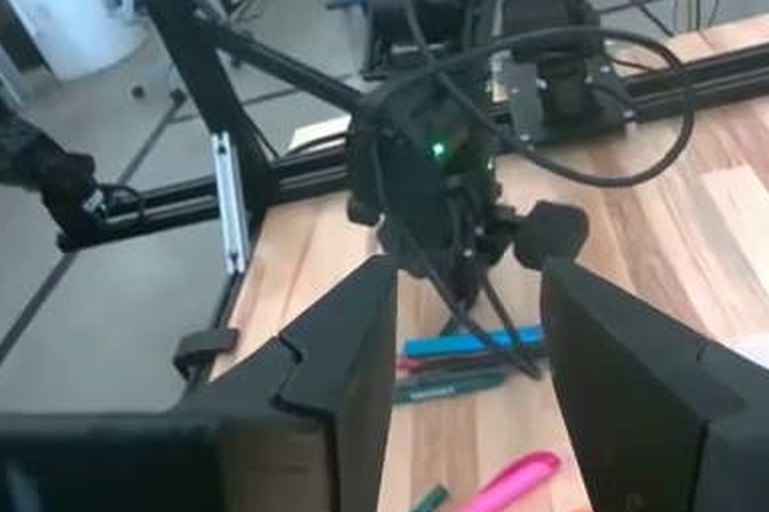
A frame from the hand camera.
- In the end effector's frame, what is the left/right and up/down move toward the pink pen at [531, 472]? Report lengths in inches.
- Shift 2.6 inches right and 10.3 inches down.
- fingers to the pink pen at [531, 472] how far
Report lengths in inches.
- 13.5 inches away.
